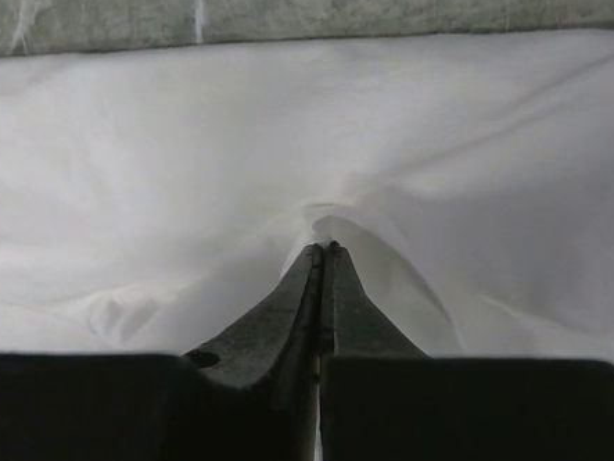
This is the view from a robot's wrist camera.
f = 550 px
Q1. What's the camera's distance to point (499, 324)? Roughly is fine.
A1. approximately 170mm

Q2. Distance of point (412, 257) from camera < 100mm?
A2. no

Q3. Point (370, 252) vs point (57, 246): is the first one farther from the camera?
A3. no

